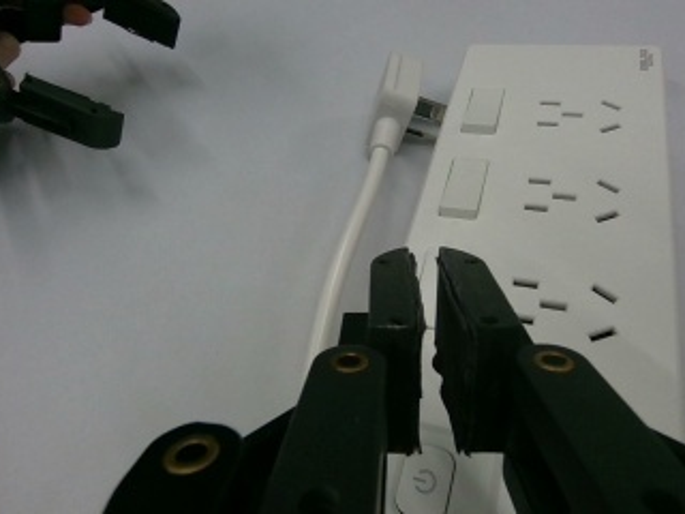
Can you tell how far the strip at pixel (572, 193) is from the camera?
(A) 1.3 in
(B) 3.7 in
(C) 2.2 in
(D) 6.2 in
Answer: (D) 6.2 in
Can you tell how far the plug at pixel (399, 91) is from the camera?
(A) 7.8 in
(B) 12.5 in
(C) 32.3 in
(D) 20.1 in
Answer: (A) 7.8 in
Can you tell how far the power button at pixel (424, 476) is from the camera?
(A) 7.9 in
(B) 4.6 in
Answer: (B) 4.6 in
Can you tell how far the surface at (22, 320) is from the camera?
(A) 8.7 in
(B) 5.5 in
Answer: (A) 8.7 in
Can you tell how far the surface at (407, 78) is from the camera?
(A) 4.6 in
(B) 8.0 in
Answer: (B) 8.0 in
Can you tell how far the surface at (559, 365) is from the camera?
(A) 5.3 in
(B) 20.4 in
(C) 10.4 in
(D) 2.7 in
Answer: (D) 2.7 in
